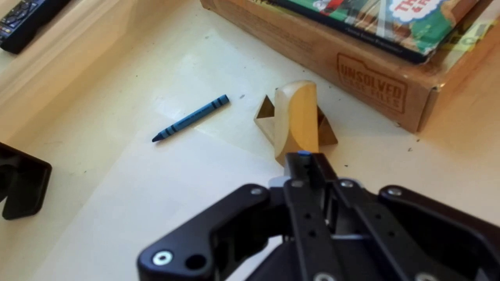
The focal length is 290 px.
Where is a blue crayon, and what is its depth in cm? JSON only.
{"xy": [204, 111], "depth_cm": 27.6}
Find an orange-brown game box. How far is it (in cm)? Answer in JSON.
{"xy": [403, 88], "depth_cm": 18.1}
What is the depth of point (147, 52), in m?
0.360
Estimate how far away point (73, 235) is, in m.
0.264
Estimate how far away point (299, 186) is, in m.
0.125
